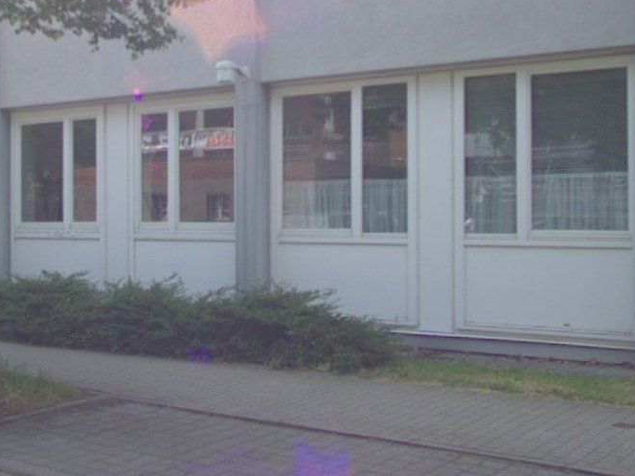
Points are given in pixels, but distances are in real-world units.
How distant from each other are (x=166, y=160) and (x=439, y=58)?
3879 mm

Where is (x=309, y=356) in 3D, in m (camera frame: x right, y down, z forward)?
(-0.10, 1.10, 9.28)

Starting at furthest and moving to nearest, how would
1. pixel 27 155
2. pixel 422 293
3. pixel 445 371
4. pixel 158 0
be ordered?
pixel 27 155
pixel 422 293
pixel 445 371
pixel 158 0

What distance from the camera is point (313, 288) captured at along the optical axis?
11.7 metres

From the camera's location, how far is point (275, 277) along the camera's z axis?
39.1 ft

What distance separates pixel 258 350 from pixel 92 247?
4559 mm

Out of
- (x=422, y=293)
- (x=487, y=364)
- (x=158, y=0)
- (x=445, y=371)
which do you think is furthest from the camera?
(x=422, y=293)

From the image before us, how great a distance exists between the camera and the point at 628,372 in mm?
9809

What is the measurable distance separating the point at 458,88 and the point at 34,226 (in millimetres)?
6623

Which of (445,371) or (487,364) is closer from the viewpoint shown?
(445,371)

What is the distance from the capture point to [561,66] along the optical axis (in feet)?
34.1

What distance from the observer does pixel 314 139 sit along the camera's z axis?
44.0 feet

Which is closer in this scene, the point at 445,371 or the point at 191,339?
the point at 445,371

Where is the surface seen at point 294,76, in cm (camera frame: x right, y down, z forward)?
(-30, -189, 1154)

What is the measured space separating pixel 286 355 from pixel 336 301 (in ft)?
7.64

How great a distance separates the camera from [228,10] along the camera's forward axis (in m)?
11.9

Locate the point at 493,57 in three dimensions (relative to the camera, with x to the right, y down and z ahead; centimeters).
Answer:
(182, -185, 1052)

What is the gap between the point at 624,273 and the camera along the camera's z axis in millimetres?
10150

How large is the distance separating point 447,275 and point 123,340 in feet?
11.9

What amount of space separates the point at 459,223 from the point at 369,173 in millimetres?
1189

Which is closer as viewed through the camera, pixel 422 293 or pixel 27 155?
pixel 422 293

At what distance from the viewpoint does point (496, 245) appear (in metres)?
10.7

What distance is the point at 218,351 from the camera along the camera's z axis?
9721mm
